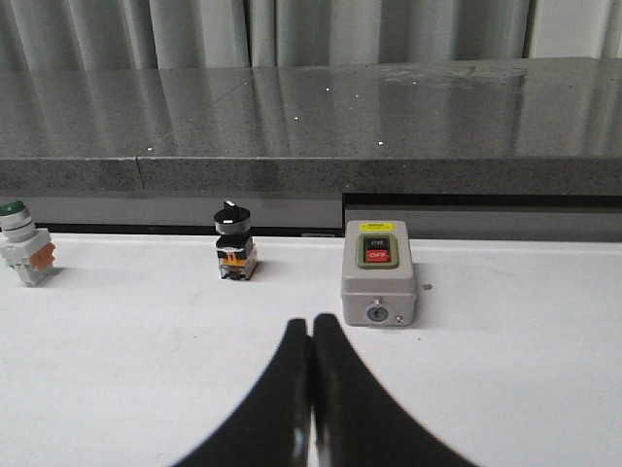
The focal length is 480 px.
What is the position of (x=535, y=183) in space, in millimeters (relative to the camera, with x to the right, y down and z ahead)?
(222, -38, 468)

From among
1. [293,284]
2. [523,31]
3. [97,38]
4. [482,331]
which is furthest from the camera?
[97,38]

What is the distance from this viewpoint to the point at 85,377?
361 mm

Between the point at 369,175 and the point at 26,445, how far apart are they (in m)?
0.358

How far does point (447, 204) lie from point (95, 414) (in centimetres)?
37.2

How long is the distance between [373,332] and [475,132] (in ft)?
0.925

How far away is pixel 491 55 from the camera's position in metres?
1.036

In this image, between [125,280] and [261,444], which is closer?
[261,444]

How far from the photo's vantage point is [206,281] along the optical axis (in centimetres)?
46.9

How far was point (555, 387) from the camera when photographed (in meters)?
0.330

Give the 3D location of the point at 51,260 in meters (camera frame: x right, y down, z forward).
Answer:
(-0.257, 0.038, 0.483)

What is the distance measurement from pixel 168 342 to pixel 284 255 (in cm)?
15.9

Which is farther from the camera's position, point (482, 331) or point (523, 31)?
point (523, 31)

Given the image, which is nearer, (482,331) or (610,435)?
(610,435)

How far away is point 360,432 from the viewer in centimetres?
6.7

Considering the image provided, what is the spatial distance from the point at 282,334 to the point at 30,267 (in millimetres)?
260

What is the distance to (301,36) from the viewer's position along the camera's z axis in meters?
1.066

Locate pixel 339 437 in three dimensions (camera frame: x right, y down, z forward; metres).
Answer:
(0.004, 0.030, 0.067)

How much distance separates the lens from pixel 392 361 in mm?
360

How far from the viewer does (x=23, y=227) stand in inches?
17.95

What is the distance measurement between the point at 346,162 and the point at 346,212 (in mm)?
65

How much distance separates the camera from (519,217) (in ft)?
1.645

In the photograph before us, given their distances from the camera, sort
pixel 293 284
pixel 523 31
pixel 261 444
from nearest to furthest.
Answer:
pixel 261 444, pixel 293 284, pixel 523 31
